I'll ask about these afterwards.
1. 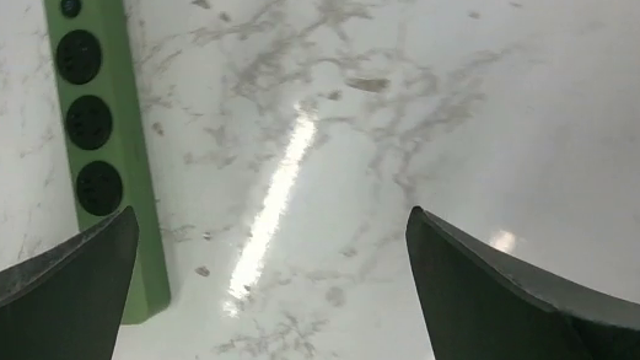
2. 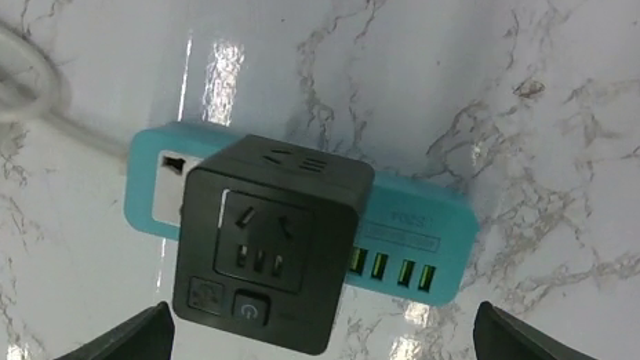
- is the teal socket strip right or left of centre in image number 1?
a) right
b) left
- b
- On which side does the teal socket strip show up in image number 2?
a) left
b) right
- b
